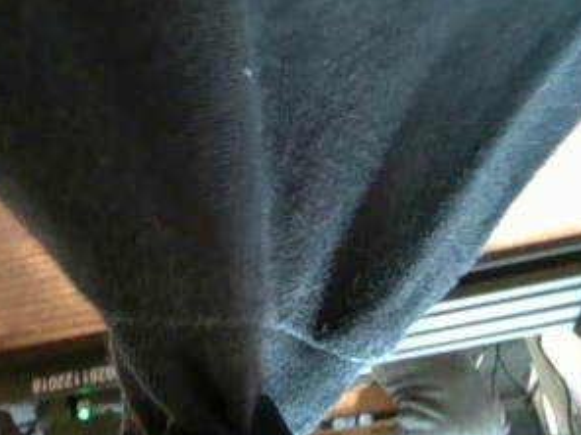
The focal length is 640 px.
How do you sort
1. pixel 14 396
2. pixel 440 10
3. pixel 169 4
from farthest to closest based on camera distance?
pixel 14 396, pixel 440 10, pixel 169 4

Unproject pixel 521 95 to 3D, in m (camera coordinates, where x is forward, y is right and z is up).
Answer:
(0.164, 0.057, 0.031)

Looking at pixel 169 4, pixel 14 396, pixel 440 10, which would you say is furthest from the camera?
pixel 14 396

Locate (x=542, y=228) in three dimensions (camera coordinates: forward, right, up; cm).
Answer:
(27.1, 10.2, -0.4)

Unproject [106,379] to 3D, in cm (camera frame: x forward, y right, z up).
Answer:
(28.3, -8.3, -7.3)

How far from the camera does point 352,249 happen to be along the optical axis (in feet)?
0.539

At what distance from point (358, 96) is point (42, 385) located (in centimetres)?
21.2

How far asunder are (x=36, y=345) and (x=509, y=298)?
0.221m

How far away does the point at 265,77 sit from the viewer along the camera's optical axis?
141 mm

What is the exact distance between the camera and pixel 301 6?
13.5 cm

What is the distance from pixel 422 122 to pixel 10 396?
234mm

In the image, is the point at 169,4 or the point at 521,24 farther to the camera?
the point at 521,24

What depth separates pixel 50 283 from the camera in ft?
0.842

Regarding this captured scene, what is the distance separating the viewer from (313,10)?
136 mm

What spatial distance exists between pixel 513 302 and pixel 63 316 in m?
0.199

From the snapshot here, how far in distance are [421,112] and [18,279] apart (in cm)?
17.6

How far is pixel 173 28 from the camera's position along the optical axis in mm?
123

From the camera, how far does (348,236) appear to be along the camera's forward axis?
0.535 feet

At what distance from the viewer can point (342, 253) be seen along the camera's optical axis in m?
0.163

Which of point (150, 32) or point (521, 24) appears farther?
point (521, 24)

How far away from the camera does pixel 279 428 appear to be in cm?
7.8

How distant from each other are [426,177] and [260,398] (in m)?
0.095
